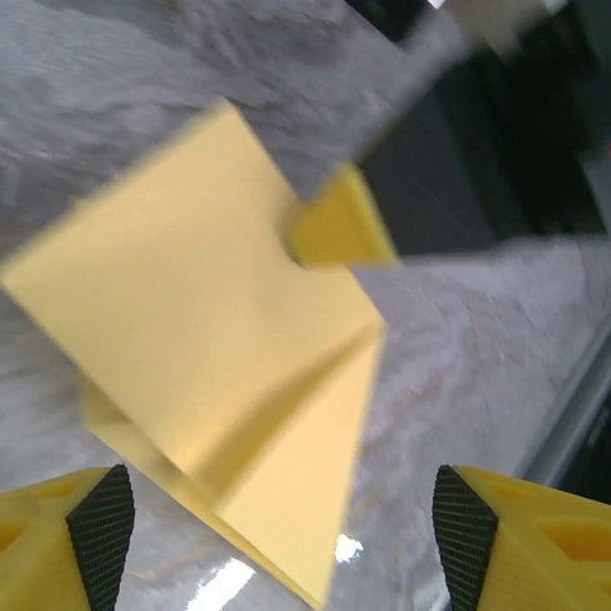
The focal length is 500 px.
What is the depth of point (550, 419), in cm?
34.4
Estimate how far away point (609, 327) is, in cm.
42.0
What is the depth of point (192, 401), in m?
0.166
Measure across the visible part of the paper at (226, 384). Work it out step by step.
Real size: about 11.6 cm
Edge pixels: (123, 457), (362, 290)
Size in the image = sqrt((362 - 123)^2 + (457 - 290)^2) = 292 px
